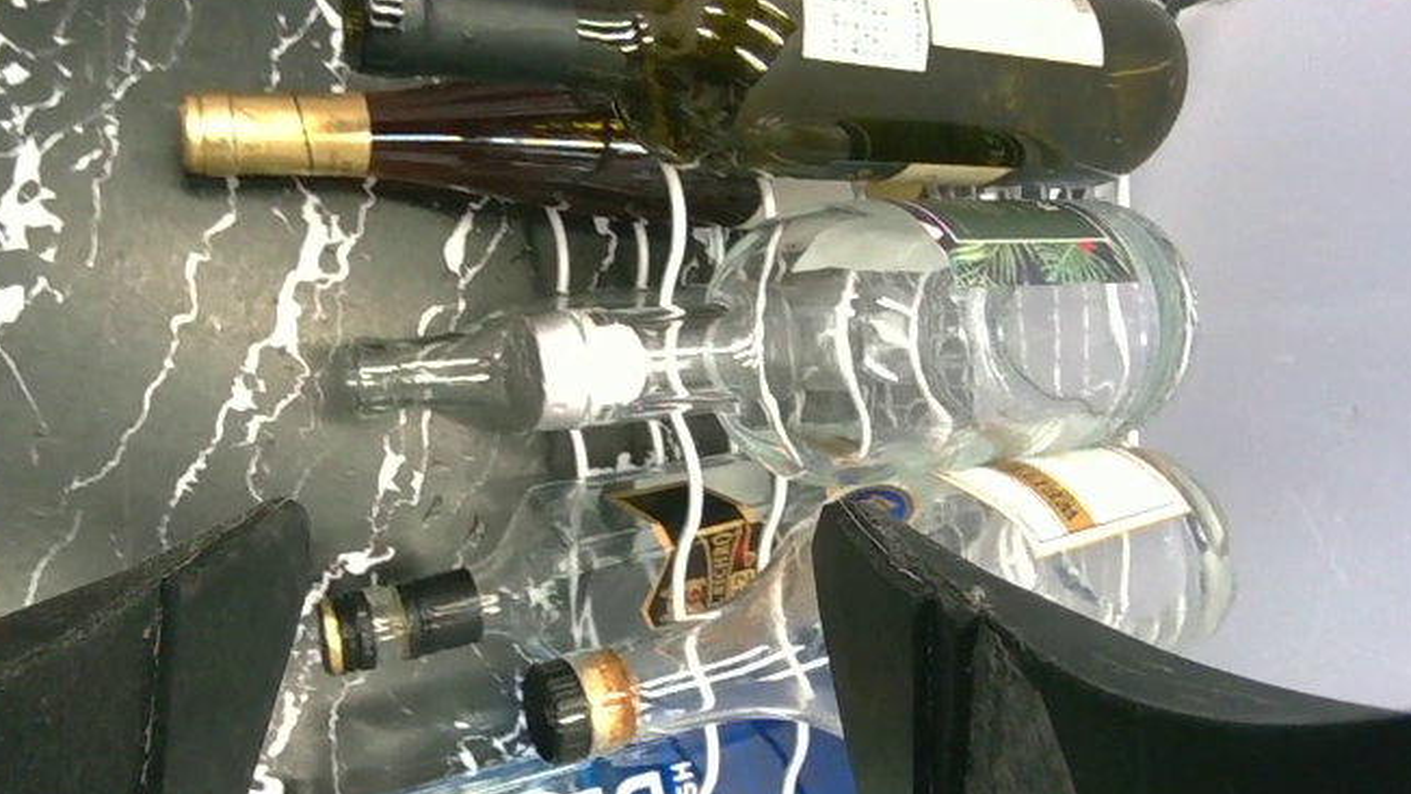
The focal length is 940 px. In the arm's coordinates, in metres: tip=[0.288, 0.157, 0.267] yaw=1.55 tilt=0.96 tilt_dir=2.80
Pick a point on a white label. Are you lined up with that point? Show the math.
White label: at (1085, 496)
Where the gripper would land if lowered vertically: (323, 465)
Offset right in the picture ≈ 0.223 m
Offset up in the picture ≈ -0.009 m
Picture right, in the arm's axes = (cos(yaw), sin(yaw)) = (cos(1.55), sin(1.55)) = (0.021, 1.000)
Picture up, in the arm's axes = (-sin(yaw), cos(yaw)) = (-1.000, 0.021)
Move = offset right · picture right + offset up · picture up = 0.223 · (0.021, 1.000) + (-0.009) · (-1.000, 0.021) = (0.014, 0.223) m
Goal = tip + move = (0.288, 0.157) + (0.014, 0.223) = (0.302, 0.380) m
Length of the move = √(0.014² + 0.223²) = 0.223 m
Lined up (within 0.02 m)? 0.223 ≥ 0.02, so no
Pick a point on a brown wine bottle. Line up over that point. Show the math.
Brown wine bottle: at (505, 141)
Where the gripper would land if lowered vertically: (323, 465)
Offset right in the picture ≈ 0.057 m
Offset up in the picture ≈ 0.122 m
Picture right, in the arm's axes = (cos(yaw), sin(yaw)) = (cos(1.55), sin(1.55)) = (0.021, 1.000)
Picture up, in the arm's axes = (-sin(yaw), cos(yaw)) = (-1.000, 0.021)
Move = offset right · picture right + offset up · picture up = 0.057 · (0.021, 1.000) + 0.122 · (-1.000, 0.021) = (-0.121, 0.060) m
Goal = tip + move = (0.288, 0.157) + (-0.121, 0.060) = (0.167, 0.217) m
Length of the move = √((-0.121)² + 0.060²) = 0.135 m
Lined up to begin with (within 0.02 m)? 0.135 ≥ 0.02, so no
